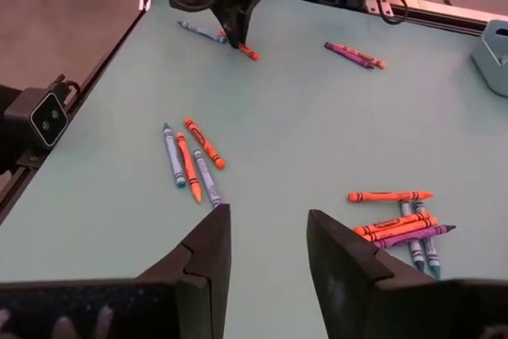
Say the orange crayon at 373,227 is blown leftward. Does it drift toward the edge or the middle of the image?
The middle.
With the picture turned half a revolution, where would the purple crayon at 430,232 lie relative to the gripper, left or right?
Left.
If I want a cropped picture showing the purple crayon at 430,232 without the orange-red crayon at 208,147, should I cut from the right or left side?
Left.
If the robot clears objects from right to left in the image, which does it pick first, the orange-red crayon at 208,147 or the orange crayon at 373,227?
The orange crayon.
